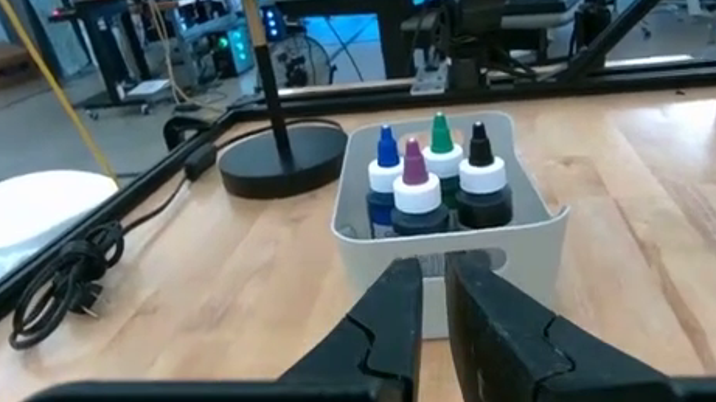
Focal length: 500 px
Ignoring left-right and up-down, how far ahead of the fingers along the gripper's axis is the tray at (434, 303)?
16.3 cm
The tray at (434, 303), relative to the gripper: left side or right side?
right
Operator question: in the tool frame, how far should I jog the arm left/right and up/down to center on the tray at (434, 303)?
2.1 cm right; 11.8 cm down
